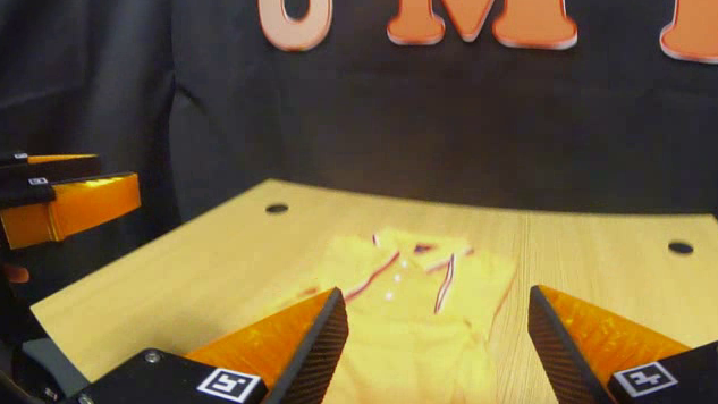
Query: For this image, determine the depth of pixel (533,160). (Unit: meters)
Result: 0.648m or so.
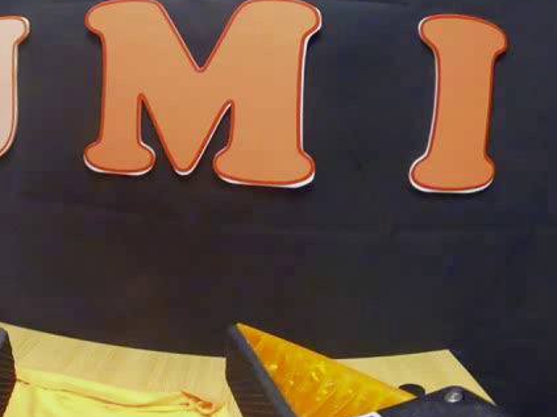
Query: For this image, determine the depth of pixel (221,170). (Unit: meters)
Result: 0.607m or so.
